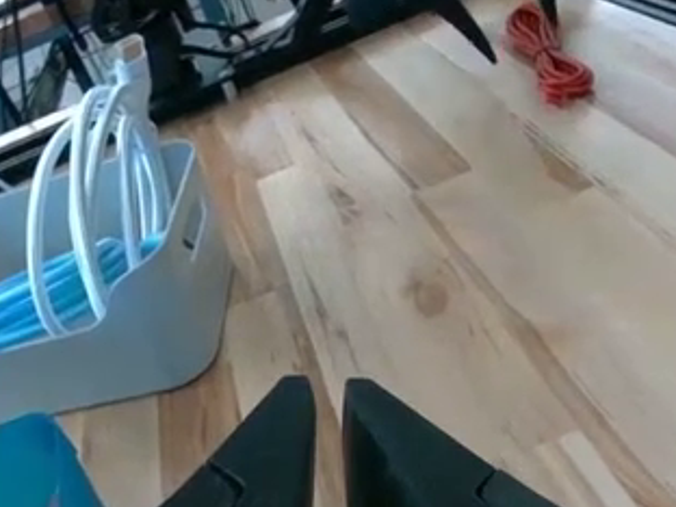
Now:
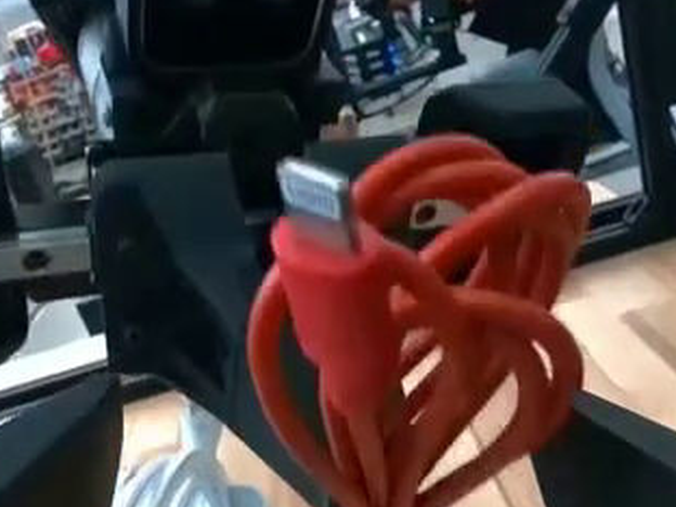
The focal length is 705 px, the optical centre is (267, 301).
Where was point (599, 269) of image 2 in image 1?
hidden
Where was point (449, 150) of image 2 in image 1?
moved
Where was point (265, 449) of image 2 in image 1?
moved
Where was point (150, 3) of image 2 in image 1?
out of view
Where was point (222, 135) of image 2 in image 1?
out of view
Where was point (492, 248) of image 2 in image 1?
moved
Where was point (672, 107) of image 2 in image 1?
out of view
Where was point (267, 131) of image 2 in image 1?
out of view
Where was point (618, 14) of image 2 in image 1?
out of view
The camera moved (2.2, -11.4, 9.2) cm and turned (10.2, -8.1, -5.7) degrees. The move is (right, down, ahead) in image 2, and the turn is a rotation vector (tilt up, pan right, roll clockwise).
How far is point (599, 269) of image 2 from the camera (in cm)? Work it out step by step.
In image 1: hidden, so can't triangulate
Depth ≈ 58.8 cm
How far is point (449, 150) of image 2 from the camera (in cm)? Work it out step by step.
In image 1: it moved, so can't triangulate
Depth ≈ 8.0 cm
